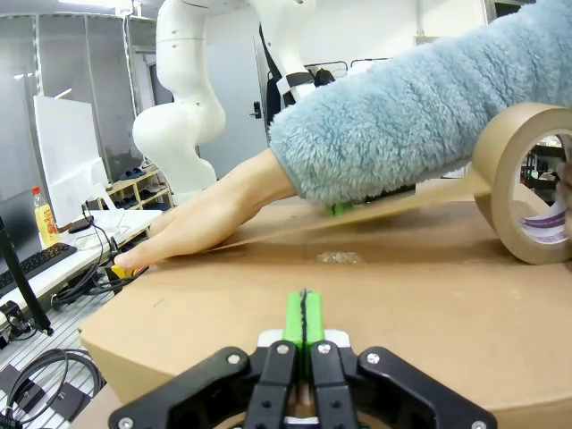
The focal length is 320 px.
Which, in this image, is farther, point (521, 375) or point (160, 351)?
point (160, 351)

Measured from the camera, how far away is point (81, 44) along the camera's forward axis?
233.2cm

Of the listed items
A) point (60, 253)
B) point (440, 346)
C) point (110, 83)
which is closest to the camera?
point (440, 346)

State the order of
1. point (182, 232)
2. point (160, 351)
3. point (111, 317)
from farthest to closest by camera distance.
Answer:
point (182, 232), point (111, 317), point (160, 351)

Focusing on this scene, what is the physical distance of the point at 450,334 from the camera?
0.13m

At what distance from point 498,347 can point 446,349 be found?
0.03 m

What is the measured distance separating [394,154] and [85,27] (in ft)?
11.62

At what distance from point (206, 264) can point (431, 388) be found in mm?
201

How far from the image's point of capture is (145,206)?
312.0 cm

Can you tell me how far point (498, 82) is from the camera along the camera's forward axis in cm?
18.6

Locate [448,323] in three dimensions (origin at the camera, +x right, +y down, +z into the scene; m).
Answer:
(0.080, 0.050, 0.139)

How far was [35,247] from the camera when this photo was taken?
81.8 centimetres

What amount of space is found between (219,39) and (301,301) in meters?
4.12

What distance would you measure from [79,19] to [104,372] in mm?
3545

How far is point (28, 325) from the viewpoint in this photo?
0.47m

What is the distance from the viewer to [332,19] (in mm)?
3348

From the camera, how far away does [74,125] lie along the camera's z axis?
89.8 cm

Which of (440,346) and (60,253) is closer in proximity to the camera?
(440,346)

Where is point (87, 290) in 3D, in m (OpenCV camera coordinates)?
(-0.475, 0.165, 0.647)

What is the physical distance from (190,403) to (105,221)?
112.6 cm

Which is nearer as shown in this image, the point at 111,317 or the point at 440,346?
the point at 440,346

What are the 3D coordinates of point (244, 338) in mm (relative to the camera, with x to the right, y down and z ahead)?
(-21, 59, 153)

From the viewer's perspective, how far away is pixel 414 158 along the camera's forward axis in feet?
0.72
